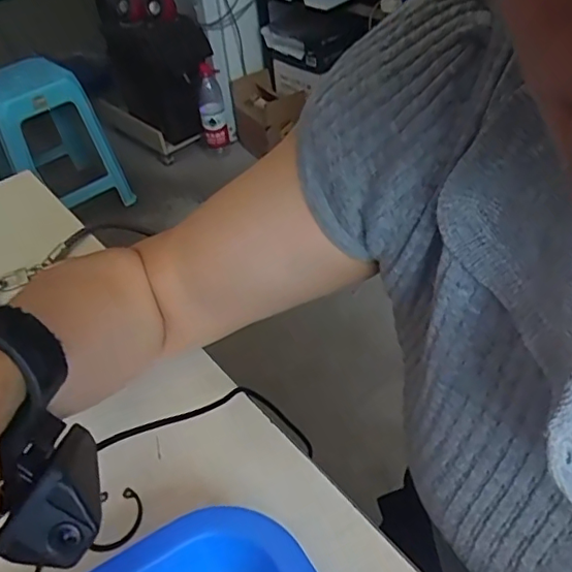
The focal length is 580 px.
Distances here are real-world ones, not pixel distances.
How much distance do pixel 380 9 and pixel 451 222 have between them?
143.1 cm

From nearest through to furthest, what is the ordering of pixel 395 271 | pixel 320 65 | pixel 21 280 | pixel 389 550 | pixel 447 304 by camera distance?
pixel 447 304 < pixel 395 271 < pixel 389 550 < pixel 21 280 < pixel 320 65

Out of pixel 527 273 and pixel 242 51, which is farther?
pixel 242 51

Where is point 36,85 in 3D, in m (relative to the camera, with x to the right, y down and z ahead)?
(-0.635, -0.511, 1.473)

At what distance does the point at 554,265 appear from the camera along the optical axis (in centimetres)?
19.3

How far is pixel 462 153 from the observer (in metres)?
0.21

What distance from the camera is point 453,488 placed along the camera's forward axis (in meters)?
0.27

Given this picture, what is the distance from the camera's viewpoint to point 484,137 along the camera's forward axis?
0.680 ft

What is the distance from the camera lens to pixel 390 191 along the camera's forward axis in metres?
0.24

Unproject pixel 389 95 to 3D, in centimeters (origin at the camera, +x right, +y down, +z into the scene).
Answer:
(4.1, -7.5, 22.7)

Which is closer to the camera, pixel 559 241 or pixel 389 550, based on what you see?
pixel 559 241

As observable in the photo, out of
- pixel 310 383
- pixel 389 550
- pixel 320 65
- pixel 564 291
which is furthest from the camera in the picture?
pixel 320 65

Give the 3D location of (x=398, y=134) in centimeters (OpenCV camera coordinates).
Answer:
(4.4, -5.9, 22.7)

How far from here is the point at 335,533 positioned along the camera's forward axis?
0.31 metres

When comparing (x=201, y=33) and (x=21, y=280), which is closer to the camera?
(x=21, y=280)

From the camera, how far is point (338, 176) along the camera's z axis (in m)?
0.25

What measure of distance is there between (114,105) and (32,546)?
1.74 m

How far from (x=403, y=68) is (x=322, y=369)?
1.05 metres

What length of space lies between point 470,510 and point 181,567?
139mm

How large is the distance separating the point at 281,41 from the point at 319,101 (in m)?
1.65

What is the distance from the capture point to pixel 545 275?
197 millimetres

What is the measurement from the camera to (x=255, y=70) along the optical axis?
6.103ft

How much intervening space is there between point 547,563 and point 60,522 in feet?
0.63
